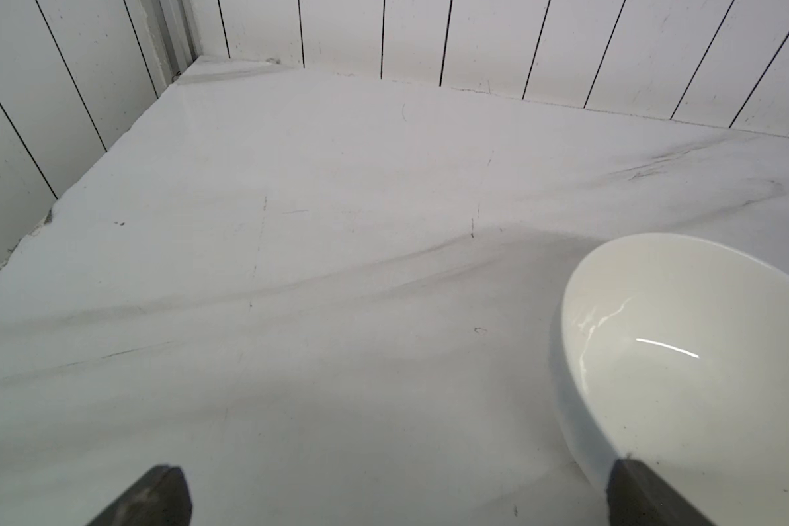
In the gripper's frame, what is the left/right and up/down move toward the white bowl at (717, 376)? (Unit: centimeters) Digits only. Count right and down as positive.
[14.6, 5.3]
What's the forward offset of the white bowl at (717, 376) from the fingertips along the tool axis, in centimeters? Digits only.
8.3
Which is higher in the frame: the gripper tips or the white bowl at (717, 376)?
the white bowl at (717, 376)
